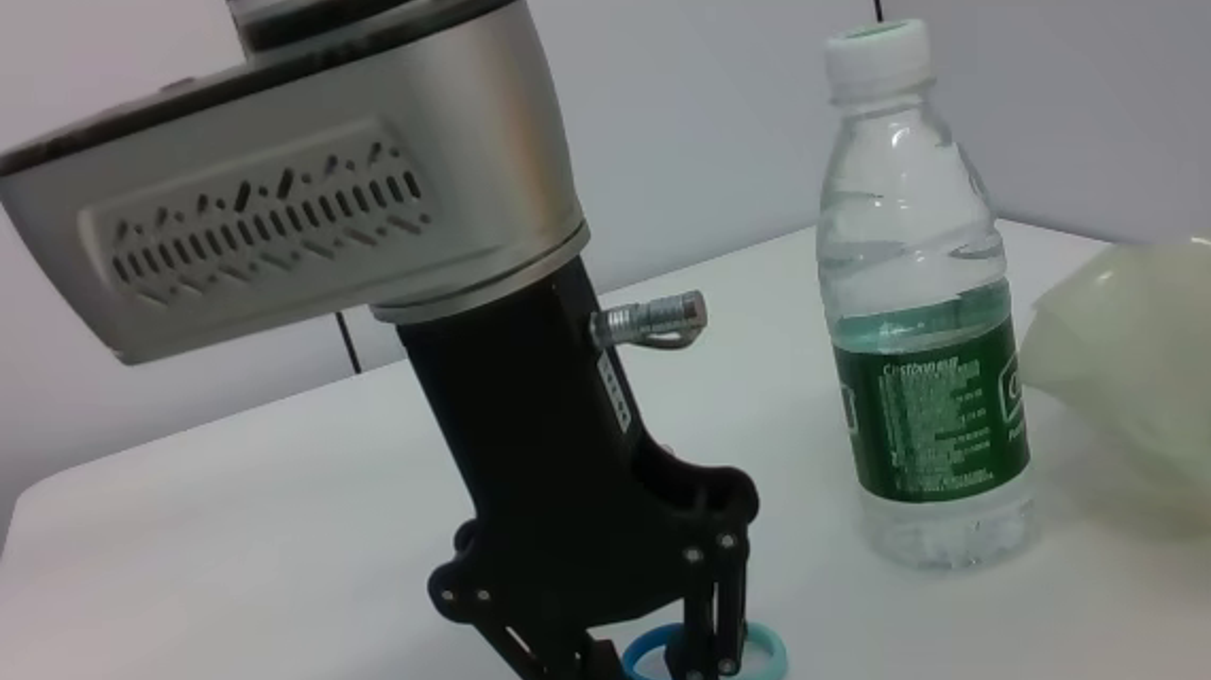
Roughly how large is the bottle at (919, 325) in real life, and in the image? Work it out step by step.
Real size ≈ 17.9 cm
Endpoints: (883, 24), (949, 568)
Apparent size = √((949 - 883)² + (568 - 24)²) = 548 px
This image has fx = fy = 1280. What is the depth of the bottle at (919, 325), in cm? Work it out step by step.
Distance = focal length · real size / apparent size = 1280 · 17.9 / 548 = 41.8 cm
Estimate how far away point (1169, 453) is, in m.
0.391
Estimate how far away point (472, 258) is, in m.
0.268
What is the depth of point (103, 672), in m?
0.506
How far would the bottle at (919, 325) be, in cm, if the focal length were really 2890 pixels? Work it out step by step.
Distance = focal length · real size / apparent size = 2890 · 17.9 / 548 = 94.4 cm
